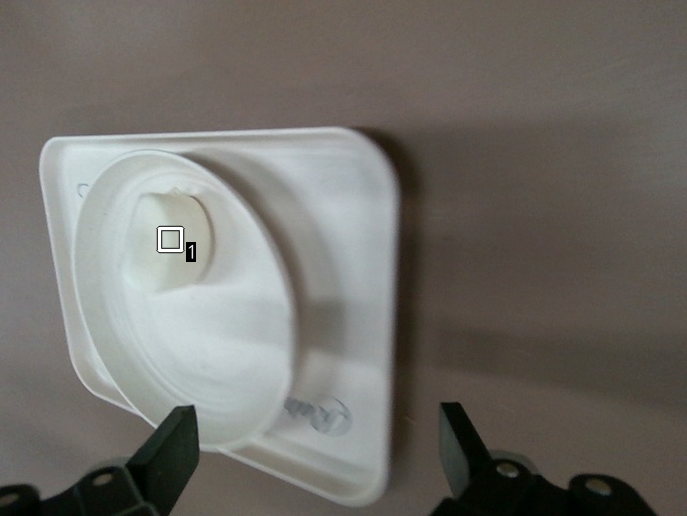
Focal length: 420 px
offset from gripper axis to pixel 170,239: 0.09 m left / 0.06 m up
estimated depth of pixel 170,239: 0.25 m
